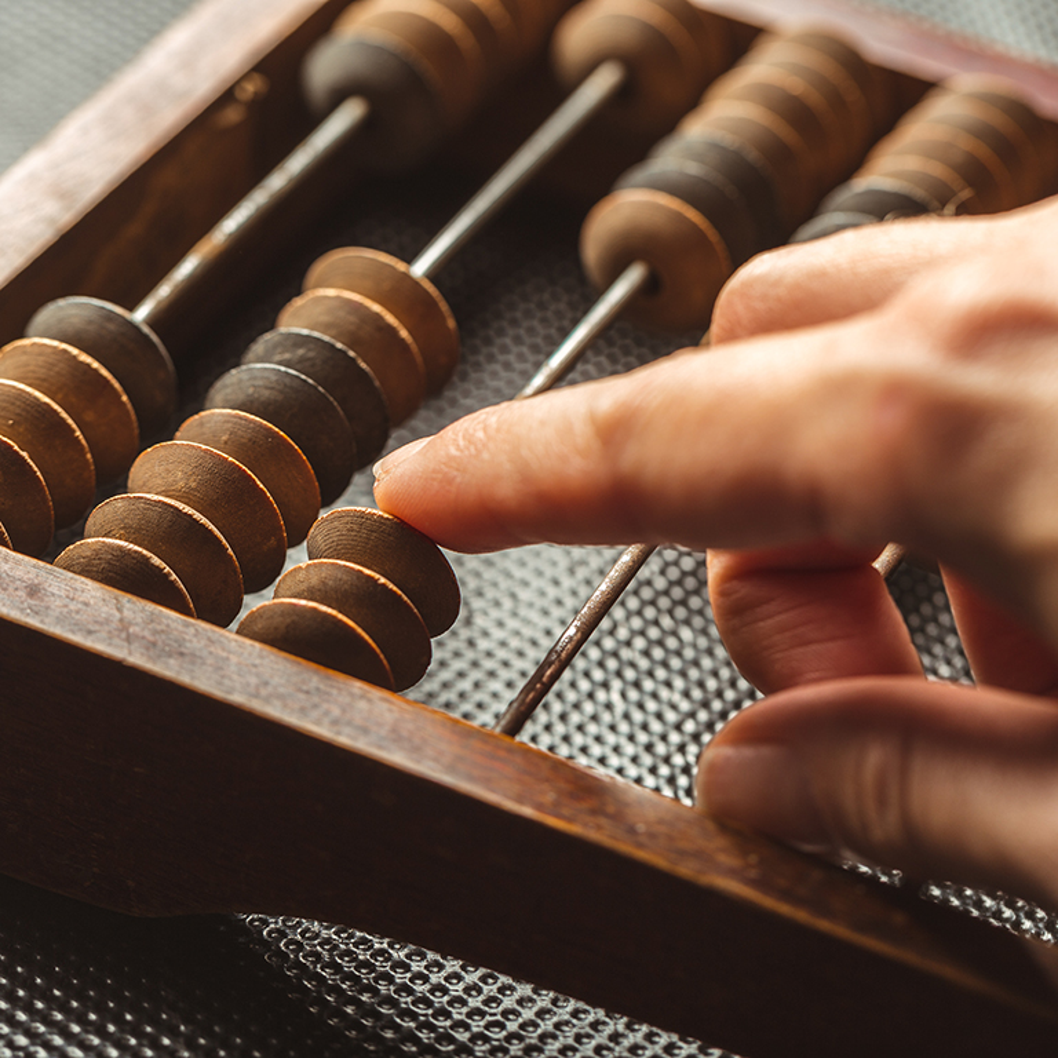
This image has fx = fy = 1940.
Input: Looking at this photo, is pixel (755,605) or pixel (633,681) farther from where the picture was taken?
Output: pixel (633,681)
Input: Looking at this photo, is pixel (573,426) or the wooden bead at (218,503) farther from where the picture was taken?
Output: the wooden bead at (218,503)
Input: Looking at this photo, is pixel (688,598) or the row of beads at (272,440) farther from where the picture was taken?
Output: pixel (688,598)
